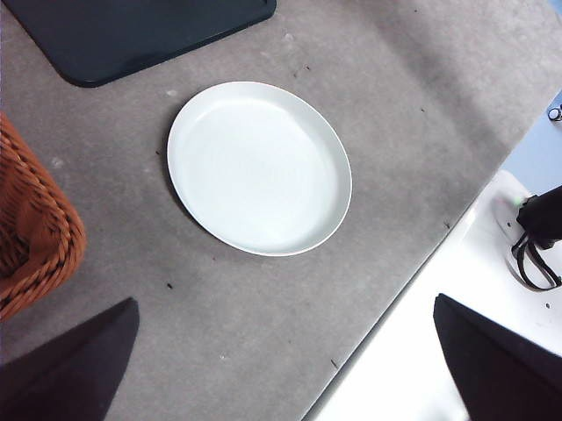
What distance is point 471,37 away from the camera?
647 mm

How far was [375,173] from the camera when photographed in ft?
1.511

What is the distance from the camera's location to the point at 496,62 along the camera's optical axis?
649mm

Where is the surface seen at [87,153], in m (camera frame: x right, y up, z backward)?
(-0.171, 0.049, -0.342)

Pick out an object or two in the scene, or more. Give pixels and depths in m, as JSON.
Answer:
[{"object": "white plate", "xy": [259, 167], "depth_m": 0.399}, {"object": "basket", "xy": [35, 238], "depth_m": 0.273}, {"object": "dark tray", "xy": [133, 36], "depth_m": 0.396}]

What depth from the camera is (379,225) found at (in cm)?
43.6

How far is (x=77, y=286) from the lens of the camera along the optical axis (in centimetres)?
30.3

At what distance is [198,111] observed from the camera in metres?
0.388

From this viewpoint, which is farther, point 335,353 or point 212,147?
point 212,147

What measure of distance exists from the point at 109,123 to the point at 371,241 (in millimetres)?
281

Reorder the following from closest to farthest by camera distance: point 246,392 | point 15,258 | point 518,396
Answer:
point 518,396
point 15,258
point 246,392

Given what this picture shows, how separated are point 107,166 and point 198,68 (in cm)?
14.7

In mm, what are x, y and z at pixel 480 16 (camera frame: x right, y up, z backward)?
(330, 334, -685)

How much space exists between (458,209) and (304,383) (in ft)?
0.945

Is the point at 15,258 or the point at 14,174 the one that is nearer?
the point at 14,174

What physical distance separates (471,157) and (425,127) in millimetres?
78

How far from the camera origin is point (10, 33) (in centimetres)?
35.4

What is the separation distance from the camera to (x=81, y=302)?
30.0 cm
